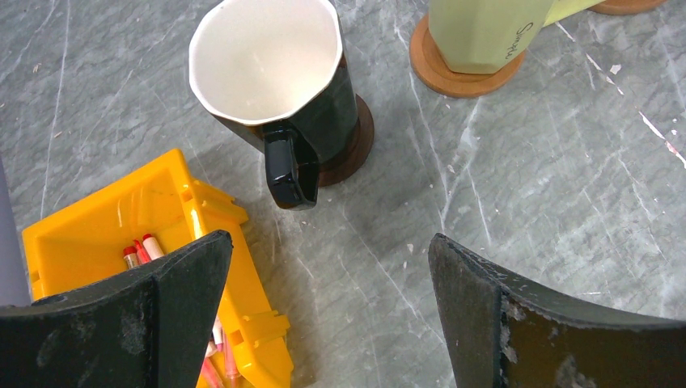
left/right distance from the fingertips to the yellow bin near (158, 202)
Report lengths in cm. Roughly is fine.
About 13 cm left.
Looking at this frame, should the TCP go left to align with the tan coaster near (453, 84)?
no
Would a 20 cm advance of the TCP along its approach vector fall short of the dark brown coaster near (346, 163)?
no
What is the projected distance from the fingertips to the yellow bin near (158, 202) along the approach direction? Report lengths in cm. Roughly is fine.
Approximately 7 cm.
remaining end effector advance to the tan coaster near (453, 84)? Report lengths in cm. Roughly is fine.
16 cm more.
